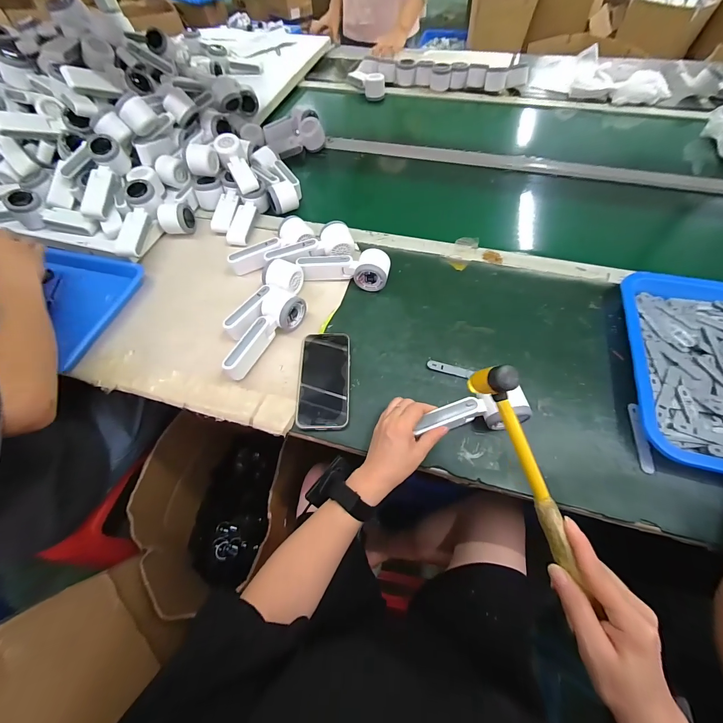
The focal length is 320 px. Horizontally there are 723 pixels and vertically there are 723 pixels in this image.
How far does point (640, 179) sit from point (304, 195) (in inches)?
33.44

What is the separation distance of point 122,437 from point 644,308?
101.1 cm

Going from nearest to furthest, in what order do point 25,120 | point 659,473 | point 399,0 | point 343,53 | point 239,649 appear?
point 239,649 → point 659,473 → point 25,120 → point 399,0 → point 343,53

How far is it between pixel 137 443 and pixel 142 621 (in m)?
0.342

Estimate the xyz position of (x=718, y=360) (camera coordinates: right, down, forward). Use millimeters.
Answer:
(522, -1, 469)

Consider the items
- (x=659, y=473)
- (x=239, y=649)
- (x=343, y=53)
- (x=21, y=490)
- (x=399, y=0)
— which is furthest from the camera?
(x=343, y=53)

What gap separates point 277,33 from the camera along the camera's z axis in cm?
122.7

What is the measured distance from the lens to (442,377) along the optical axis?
49.8 cm

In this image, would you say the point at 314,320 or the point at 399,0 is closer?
the point at 314,320

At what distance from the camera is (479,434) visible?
17.82 inches

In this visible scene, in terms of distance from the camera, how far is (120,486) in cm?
74.2

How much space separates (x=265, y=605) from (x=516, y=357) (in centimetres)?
46.3

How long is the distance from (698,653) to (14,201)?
1.359 metres

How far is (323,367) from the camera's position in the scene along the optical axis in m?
0.508

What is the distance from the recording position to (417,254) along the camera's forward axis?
2.095 ft

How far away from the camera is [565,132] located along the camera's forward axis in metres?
1.052

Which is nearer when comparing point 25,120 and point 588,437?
point 588,437

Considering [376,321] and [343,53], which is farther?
[343,53]

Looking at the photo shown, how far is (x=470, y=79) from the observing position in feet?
3.299

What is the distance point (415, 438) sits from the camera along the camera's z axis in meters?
0.410

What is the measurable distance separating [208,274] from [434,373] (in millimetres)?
475

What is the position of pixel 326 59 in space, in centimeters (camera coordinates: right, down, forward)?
(-13.6, -118.1, 125.4)

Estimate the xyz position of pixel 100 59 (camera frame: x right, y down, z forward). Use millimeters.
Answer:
(-624, -720, 766)
